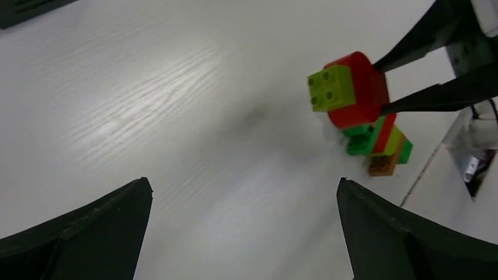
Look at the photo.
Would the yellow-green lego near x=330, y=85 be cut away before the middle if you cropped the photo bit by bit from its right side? Yes
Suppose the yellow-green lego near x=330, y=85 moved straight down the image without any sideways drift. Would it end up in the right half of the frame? Yes
